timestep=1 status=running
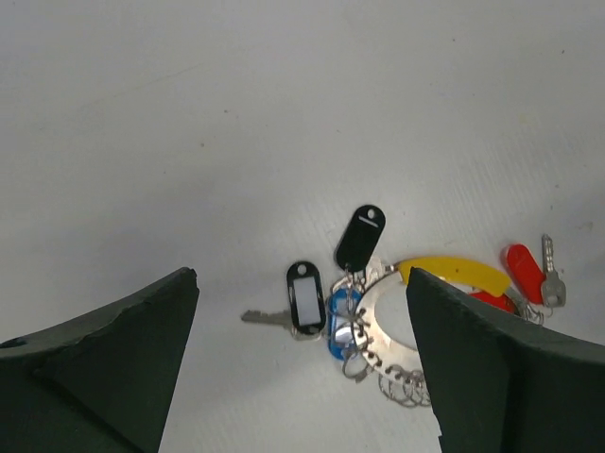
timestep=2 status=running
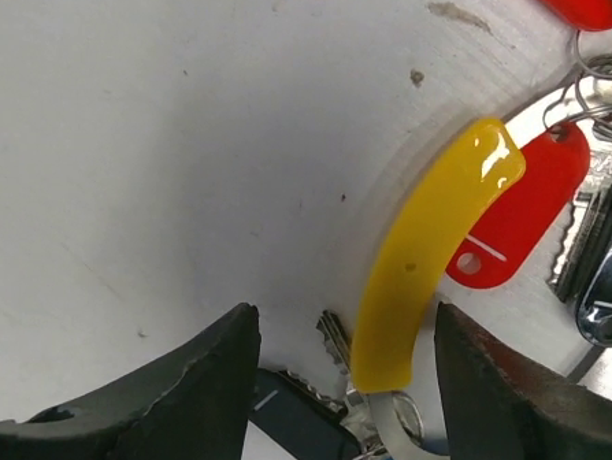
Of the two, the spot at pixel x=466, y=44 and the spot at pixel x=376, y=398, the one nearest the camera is the spot at pixel x=466, y=44.
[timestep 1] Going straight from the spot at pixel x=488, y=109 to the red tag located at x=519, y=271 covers 12.0 cm.
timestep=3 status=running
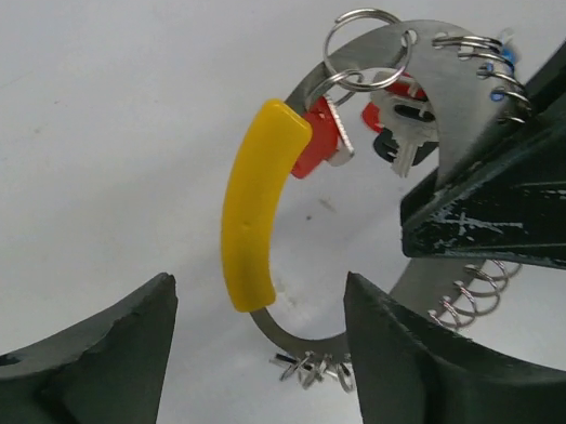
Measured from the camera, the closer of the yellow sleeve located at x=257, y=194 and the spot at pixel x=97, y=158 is the yellow sleeve located at x=257, y=194.
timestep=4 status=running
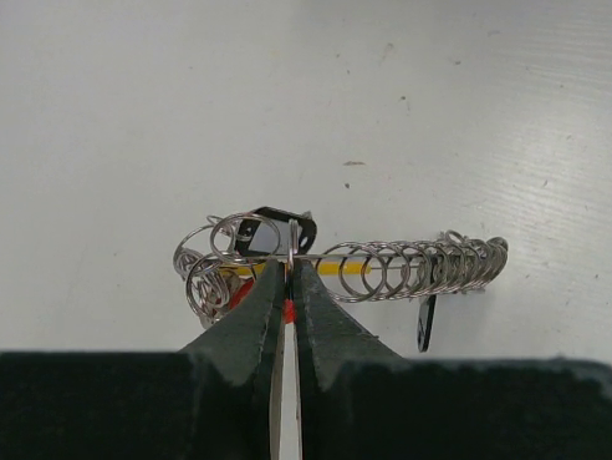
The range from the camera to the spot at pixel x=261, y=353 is 7.9 cm.
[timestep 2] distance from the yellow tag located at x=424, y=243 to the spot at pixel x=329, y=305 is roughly 3.6 cm
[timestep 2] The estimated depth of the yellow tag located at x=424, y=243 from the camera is 13.3 cm.
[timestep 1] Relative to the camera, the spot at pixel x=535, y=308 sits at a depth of 26.7 cm.
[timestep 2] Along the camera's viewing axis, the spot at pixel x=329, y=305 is 15.4 cm out.
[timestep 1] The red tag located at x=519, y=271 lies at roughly 26.2 cm from the camera.
